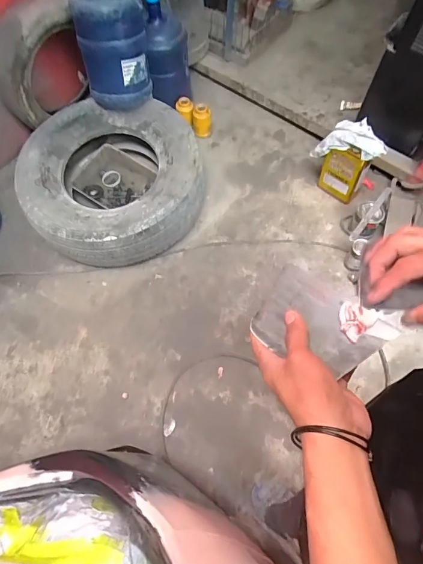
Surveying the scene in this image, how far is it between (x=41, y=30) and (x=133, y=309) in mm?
961

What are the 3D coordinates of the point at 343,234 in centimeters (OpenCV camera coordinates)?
(53.2, -19.3, 151.5)

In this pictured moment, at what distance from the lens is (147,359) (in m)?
1.333

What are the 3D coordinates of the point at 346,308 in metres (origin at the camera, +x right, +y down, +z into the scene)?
(0.143, 0.028, 0.397)

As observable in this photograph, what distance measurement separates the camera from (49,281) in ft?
4.806

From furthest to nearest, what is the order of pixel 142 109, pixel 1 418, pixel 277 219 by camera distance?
pixel 277 219 > pixel 142 109 > pixel 1 418

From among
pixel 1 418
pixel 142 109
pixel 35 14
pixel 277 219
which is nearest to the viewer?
pixel 35 14

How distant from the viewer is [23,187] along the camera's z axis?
133.1cm

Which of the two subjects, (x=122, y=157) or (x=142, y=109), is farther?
(x=122, y=157)

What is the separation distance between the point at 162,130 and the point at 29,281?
0.800 metres

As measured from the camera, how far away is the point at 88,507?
527 millimetres

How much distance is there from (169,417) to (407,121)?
133.0 cm

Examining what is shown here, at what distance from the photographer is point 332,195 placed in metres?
1.550

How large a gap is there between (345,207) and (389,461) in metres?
1.365

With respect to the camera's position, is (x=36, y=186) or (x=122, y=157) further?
(x=122, y=157)

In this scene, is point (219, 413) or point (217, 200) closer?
point (219, 413)

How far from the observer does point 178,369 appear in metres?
1.336

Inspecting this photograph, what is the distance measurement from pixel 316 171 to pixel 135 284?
3.081ft

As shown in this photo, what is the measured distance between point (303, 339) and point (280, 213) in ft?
4.127

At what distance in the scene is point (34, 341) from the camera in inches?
53.06

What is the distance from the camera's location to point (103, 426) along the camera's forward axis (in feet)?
4.124

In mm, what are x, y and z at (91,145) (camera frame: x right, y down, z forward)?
(-475, -542, 1490)

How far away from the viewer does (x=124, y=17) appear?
1.126 metres
